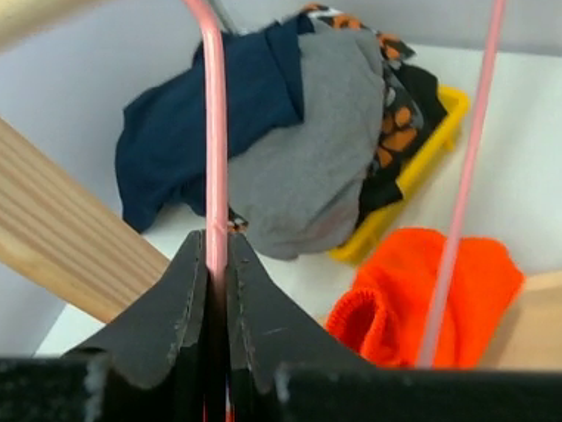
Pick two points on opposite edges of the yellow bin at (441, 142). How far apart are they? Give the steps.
True size ≈ 23.8 cm
Edges: (349, 263), (463, 93)
Size in the image = √((463 − 349)² + (263 − 93)²) = 205 px
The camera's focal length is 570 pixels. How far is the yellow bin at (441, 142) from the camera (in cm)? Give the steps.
Distance from the camera = focal length × true size ÷ size in the image = 570 × 23.8 ÷ 205 = 66.2 cm
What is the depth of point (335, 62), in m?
0.625
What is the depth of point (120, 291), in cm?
24.7
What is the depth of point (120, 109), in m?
0.911
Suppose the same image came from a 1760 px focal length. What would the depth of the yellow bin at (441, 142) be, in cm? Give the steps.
Distance from the camera = focal length × true size ÷ size in the image = 1760 × 23.8 ÷ 205 = 204.3 cm
